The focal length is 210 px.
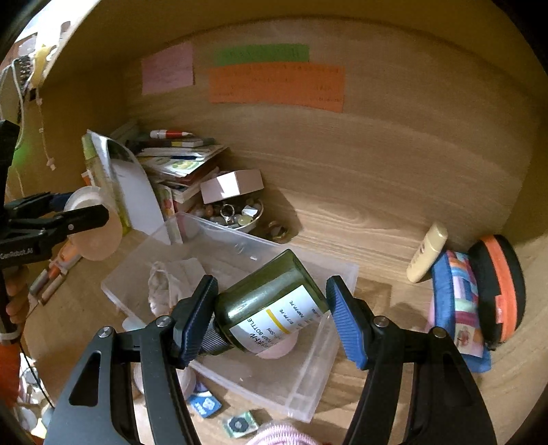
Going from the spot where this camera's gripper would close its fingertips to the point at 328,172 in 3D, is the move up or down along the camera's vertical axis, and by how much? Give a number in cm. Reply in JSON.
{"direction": "up", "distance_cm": 11.5}

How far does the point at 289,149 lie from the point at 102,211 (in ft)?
0.812

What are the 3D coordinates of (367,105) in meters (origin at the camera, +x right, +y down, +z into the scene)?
(0.118, -0.150, 0.208)

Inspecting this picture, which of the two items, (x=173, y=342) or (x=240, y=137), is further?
(x=240, y=137)

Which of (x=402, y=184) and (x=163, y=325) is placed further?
(x=402, y=184)

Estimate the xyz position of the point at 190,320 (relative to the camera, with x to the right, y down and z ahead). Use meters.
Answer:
(-0.032, 0.037, 0.073)

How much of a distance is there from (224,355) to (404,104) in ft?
1.188

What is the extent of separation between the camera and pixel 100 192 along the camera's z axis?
0.456 ft

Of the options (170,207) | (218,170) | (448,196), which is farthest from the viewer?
(218,170)

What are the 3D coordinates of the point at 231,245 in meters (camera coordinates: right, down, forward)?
(-0.052, 0.024, 0.276)

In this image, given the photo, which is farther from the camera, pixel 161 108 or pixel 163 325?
pixel 161 108

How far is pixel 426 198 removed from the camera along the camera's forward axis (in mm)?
238

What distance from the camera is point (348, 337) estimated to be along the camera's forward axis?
7.4 cm

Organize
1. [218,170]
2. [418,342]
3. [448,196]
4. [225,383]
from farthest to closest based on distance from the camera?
[218,170], [448,196], [225,383], [418,342]

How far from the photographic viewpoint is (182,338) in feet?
0.212

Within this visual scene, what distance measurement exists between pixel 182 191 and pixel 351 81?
0.893 feet

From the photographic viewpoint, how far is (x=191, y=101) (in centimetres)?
29.6

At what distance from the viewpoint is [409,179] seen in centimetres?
23.7

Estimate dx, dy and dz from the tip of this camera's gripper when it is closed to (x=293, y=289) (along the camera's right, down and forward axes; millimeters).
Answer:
(9, -9, -39)

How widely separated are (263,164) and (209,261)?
17.0 cm

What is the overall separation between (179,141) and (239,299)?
301mm

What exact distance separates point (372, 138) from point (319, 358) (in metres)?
0.272

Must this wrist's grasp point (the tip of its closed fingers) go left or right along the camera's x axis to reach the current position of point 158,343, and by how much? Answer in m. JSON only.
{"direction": "left", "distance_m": 0.040}

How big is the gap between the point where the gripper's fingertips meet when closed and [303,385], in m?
0.142

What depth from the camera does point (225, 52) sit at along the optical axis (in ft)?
0.735

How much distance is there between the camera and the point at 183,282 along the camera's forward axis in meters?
0.216

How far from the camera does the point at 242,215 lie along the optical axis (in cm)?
30.8
